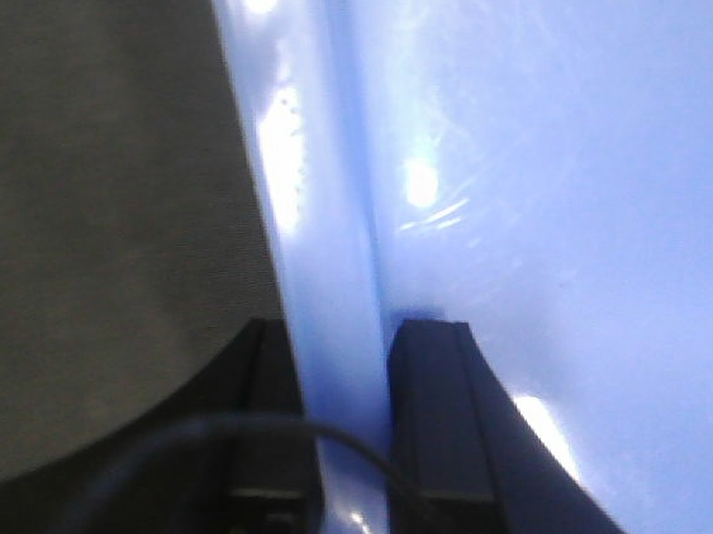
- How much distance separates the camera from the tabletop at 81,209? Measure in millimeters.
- 300mm.
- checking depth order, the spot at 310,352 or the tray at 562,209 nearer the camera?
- The spot at 310,352.
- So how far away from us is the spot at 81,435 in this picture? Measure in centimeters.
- 31.8cm.
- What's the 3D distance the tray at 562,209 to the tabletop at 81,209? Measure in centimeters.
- 24.2cm.
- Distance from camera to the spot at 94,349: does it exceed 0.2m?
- Yep.
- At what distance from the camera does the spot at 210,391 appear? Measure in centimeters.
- 8.9cm.
